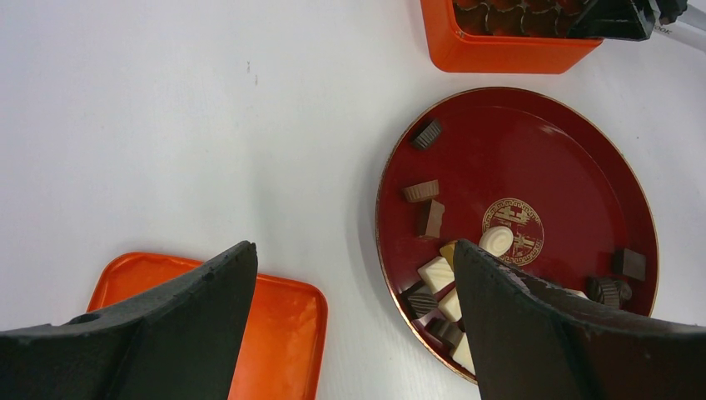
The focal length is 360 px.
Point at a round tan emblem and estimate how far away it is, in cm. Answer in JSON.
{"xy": [510, 212], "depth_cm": 37.2}
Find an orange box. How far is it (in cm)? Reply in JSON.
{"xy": [462, 52], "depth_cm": 37.1}
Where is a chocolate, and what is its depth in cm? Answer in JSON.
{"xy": [628, 260], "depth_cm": 36.7}
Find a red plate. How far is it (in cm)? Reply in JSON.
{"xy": [535, 175], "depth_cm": 38.9}
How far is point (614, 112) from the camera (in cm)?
43.3
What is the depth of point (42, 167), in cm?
30.2
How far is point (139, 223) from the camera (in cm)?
30.7
